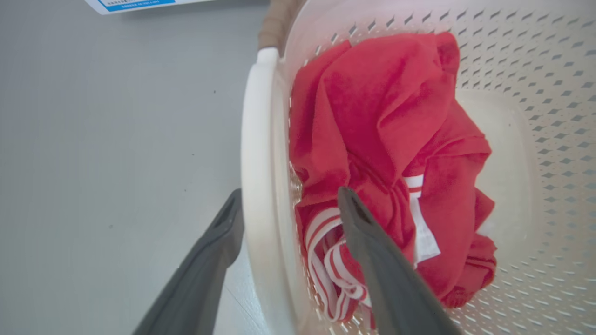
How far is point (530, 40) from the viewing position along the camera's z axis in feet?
0.540

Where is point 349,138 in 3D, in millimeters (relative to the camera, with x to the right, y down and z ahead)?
(35, -14, 147)

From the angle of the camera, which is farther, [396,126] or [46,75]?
[46,75]

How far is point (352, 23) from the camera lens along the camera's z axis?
130mm

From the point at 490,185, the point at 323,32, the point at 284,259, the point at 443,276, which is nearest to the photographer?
the point at 284,259

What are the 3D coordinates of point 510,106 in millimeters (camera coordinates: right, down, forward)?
(226, -57, 230)

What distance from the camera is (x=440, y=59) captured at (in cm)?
16.5

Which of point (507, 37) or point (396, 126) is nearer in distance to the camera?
point (396, 126)

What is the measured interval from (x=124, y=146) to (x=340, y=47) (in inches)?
9.37

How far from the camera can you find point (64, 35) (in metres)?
0.245

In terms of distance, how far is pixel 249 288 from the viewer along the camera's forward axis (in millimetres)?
220

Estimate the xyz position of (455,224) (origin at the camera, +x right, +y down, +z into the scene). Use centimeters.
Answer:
(10.6, 4.3, 14.8)

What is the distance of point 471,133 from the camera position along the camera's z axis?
151 mm

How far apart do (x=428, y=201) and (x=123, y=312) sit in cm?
30.6

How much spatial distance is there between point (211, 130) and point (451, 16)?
0.730 ft

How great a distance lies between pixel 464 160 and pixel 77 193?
35.8 cm

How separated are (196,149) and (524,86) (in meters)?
0.333

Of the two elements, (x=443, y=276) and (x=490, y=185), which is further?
(x=490, y=185)

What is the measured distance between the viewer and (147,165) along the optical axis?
237 millimetres

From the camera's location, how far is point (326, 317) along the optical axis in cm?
13.3

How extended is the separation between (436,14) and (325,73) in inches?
3.31

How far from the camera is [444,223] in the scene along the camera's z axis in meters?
0.150

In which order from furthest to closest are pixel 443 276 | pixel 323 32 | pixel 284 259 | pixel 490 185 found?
pixel 490 185 > pixel 443 276 > pixel 323 32 > pixel 284 259
